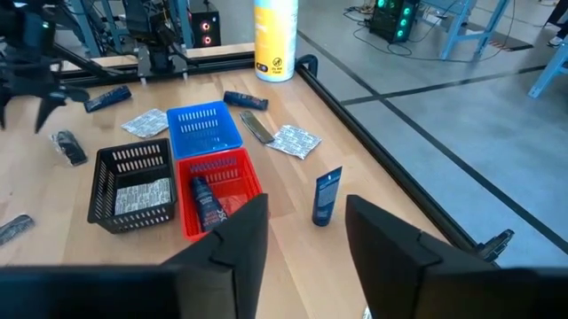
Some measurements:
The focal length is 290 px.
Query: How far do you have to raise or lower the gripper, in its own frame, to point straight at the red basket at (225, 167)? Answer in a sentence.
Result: The TCP, moving up or down in the gripper frame to center on the red basket at (225, 167), needs to go 5.1 in down.
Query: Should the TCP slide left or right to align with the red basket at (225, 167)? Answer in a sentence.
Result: In this image, the red basket at (225, 167) sits on the gripper's left.
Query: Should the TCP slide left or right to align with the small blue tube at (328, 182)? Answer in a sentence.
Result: In this image, the small blue tube at (328, 182) sits on the gripper's right.
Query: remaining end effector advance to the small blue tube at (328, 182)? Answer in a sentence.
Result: The approach-axis offset between the TCP and the small blue tube at (328, 182) is 9.9 in.
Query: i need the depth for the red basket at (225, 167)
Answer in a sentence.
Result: Relative to the camera, the red basket at (225, 167) sits at a depth of 19.1 in.
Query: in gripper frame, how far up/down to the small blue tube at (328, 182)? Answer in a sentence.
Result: The up/down move of the end effector in its own frame that lines it up with the small blue tube at (328, 182) is 4.3 in down.
